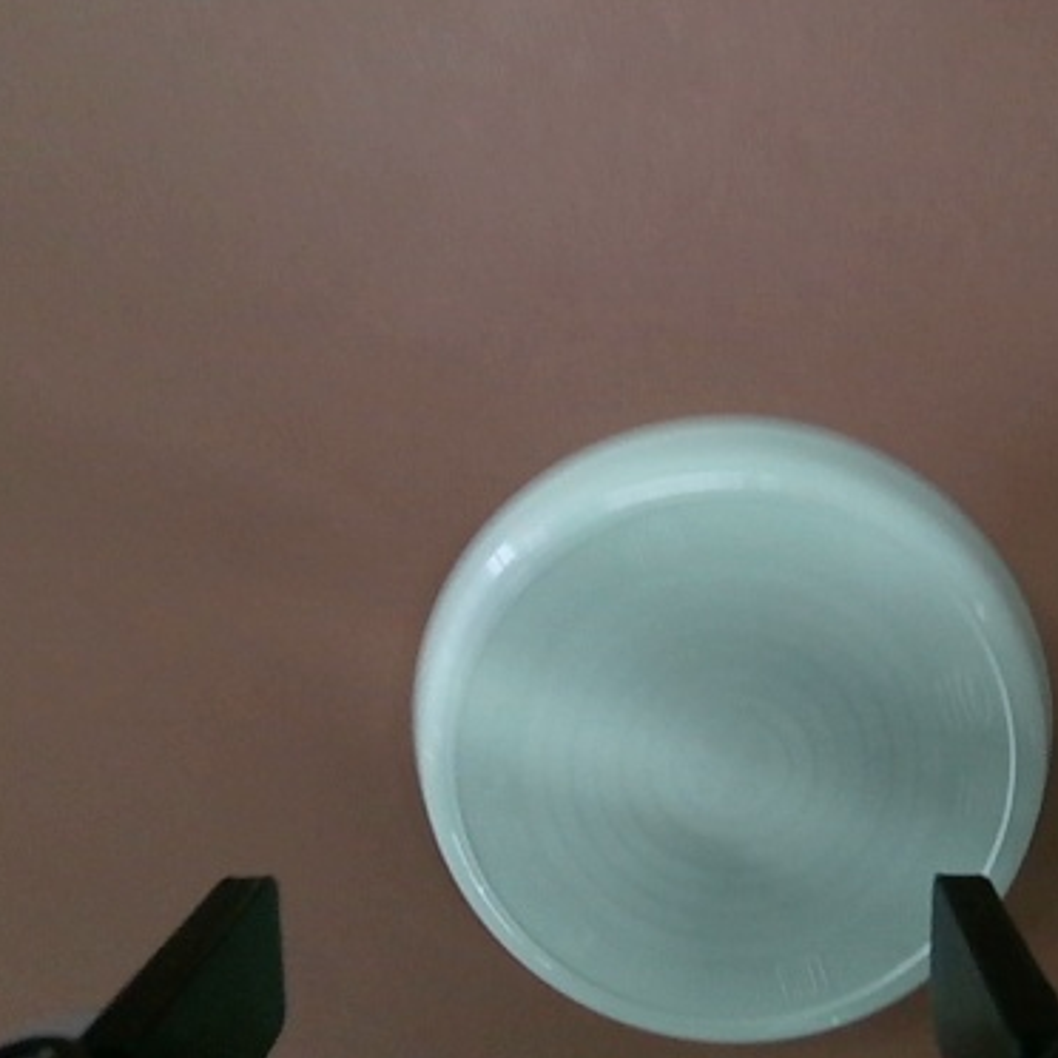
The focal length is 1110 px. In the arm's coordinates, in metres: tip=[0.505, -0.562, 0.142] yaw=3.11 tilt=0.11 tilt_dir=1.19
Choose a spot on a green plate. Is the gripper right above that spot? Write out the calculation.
Green plate: at (732, 698)
Going straight down, the gripper lands at: (658, 598)
Error right in the image ~ 0.021 m
Error up in the image ~ -0.018 m
Image right, in the arm's axes = (cos(yaw), sin(yaw)) = (cos(3.11), sin(3.11)) = (-1.000, 0.032)
Image up, in the arm's axes = (-sin(yaw), cos(yaw)) = (-0.032, -1.000)
Move = error right * image right + error up * image up = 0.021 * (-1.000, 0.032) + (-0.018) * (-0.032, -1.000) = (-0.020, 0.019) m
Target = tip + move = (0.505, -0.562) + (-0.020, 0.019) = (0.485, -0.543) m
Distance to move = sqrt((-0.020)**2 + 0.019**2) = 0.028 m
Lined up (within 0.02 m)? 0.028 >= 0.02, so no
